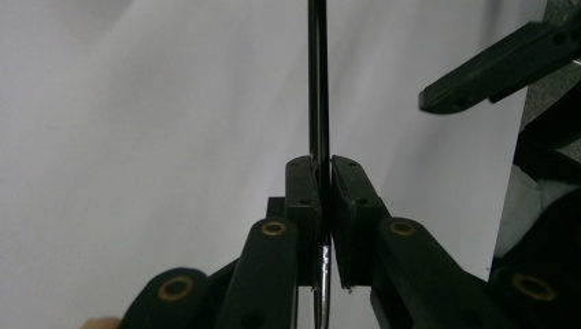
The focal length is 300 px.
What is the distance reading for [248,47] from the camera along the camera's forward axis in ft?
0.690

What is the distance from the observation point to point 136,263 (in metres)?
0.165

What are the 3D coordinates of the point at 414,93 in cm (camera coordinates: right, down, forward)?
(8.8, -5.0, 21.0)

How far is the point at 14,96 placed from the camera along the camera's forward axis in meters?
0.187

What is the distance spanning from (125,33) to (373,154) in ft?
0.623

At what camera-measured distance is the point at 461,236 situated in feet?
0.599

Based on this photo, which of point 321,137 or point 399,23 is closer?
point 321,137

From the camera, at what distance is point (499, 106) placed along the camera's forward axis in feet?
0.696

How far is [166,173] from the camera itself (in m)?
0.180

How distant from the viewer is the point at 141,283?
0.162 m

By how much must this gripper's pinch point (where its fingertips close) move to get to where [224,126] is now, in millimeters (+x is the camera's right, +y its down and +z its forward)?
(-53, -32, 78)

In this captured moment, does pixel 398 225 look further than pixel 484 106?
No

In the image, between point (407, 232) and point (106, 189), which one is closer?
point (407, 232)

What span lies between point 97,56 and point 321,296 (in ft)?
0.692

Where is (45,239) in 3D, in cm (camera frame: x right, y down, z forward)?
(-13.7, 4.2, 16.5)

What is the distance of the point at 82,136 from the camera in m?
0.183

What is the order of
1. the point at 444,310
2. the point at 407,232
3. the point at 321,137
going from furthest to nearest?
1. the point at 321,137
2. the point at 407,232
3. the point at 444,310

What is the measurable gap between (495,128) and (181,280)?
227 millimetres

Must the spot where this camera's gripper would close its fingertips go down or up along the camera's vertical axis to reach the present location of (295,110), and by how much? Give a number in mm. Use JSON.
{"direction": "up", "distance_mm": 44}

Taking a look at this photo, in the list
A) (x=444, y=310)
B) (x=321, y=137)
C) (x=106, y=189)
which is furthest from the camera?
(x=106, y=189)

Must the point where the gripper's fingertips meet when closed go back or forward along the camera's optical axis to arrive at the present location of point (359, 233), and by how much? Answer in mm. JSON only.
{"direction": "back", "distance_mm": 41}

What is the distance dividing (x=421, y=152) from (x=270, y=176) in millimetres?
101

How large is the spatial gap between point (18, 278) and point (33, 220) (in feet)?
0.102

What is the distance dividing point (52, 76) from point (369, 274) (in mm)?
228

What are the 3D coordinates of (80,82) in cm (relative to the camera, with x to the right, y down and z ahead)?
(-13.8, -5.4, 19.3)

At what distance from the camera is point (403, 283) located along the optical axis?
0.182 feet

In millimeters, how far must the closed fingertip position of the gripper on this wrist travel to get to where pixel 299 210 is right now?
41
